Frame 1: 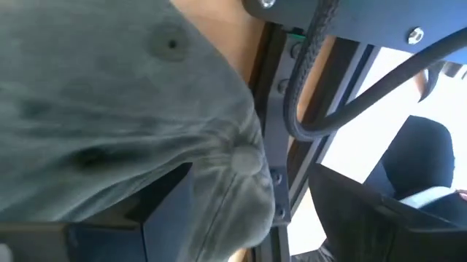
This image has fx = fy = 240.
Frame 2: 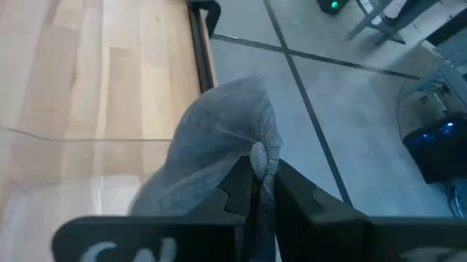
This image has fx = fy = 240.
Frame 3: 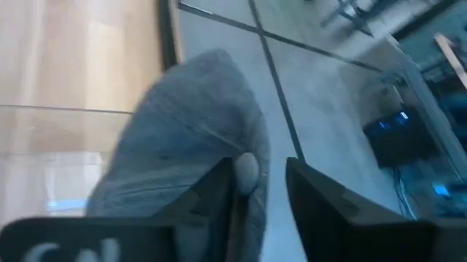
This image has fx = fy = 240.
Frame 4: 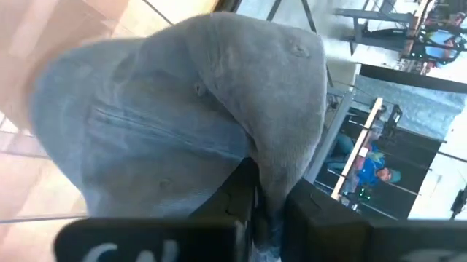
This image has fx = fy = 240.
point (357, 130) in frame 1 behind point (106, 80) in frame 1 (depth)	56 mm
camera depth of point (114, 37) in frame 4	235 mm
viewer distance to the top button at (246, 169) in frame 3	87 mm
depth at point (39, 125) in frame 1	97 mm
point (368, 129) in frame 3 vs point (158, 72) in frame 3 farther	Point (368, 129) in frame 3
